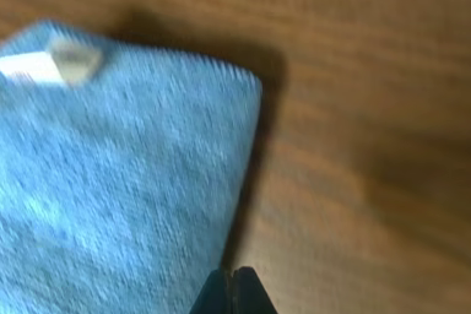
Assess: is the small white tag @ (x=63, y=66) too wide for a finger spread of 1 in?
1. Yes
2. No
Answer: 2
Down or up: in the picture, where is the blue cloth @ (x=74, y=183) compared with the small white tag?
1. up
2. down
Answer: 2
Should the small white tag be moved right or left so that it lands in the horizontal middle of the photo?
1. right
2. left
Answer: 1
